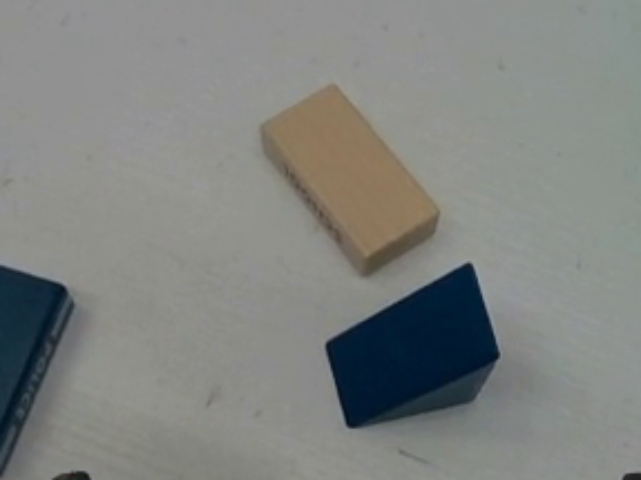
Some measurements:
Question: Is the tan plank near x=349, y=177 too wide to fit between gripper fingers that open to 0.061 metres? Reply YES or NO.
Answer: NO

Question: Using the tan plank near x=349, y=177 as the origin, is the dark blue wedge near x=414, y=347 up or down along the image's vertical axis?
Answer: down

